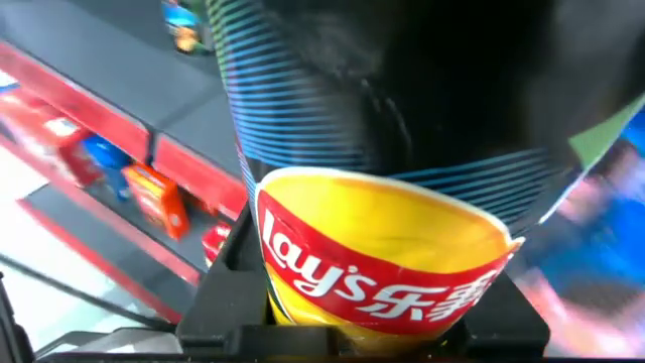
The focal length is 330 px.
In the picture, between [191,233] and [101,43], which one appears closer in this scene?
[101,43]

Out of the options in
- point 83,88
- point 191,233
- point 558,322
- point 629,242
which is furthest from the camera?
point 191,233

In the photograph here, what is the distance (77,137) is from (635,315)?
2.914ft

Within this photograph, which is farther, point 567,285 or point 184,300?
point 184,300

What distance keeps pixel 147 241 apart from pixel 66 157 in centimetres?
24.6

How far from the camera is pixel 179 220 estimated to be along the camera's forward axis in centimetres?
69.7

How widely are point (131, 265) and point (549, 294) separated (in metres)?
1.142

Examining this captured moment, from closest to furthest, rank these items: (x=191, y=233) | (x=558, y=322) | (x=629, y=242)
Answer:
1. (x=629, y=242)
2. (x=558, y=322)
3. (x=191, y=233)

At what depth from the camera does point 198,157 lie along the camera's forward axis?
378 mm

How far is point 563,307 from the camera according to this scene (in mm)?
237

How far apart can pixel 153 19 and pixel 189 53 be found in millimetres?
141

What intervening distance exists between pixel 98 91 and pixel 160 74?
82mm

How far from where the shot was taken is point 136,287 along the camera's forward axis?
1016 mm

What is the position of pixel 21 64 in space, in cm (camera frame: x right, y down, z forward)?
(-42.5, -16.5, 46.1)

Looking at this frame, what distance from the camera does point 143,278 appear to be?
103.1 cm

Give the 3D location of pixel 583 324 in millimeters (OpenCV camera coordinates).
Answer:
(192, 106, 238)

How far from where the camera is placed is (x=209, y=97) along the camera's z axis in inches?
17.35

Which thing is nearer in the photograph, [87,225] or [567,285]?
[567,285]

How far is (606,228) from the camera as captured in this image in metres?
0.200

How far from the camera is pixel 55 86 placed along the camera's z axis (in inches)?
17.36

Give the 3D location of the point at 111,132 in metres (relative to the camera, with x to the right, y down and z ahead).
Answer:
(-0.268, -0.061, 0.415)

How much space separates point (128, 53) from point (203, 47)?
4.34 inches

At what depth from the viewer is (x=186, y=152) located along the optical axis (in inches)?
15.01
